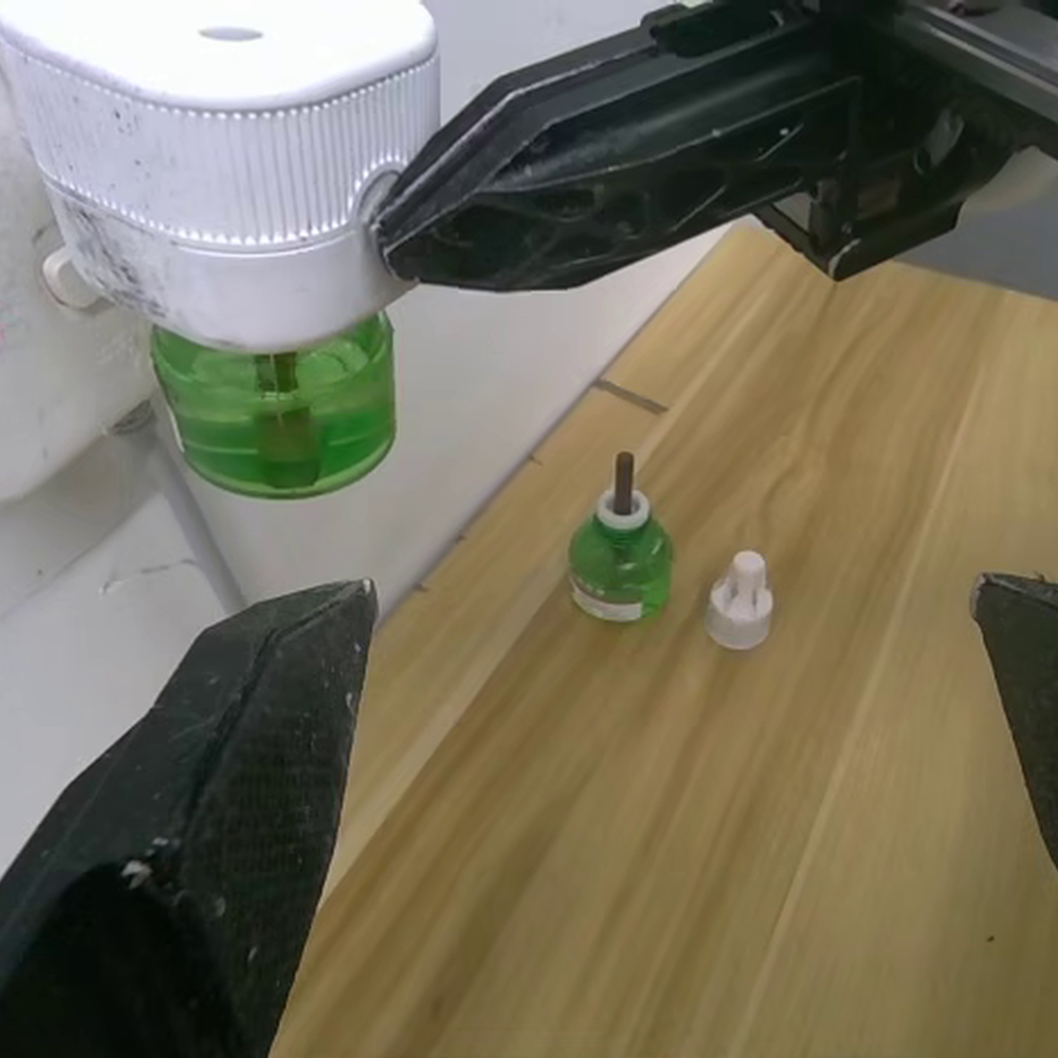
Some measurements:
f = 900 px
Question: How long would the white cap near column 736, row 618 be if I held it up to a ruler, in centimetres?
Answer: 4.0

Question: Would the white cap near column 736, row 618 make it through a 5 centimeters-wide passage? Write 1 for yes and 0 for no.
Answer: 1

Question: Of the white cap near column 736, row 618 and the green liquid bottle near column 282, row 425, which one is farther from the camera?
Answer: white cap

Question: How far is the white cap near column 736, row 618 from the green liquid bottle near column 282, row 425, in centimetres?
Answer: 23.3

